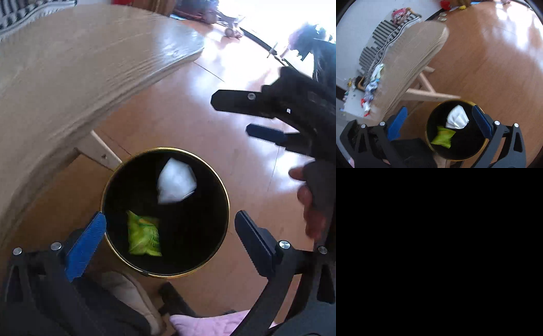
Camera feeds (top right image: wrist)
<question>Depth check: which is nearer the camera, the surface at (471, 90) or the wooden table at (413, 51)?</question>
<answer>the wooden table at (413, 51)</answer>
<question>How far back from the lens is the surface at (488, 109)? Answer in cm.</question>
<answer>~41.7 cm</answer>
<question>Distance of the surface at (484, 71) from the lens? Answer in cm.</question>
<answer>~51.8 cm</answer>
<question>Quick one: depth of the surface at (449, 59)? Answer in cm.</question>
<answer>~73.0 cm</answer>
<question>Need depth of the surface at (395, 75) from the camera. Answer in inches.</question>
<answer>~9.0 in</answer>
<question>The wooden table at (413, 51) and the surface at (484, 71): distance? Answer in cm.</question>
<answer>~50.8 cm</answer>
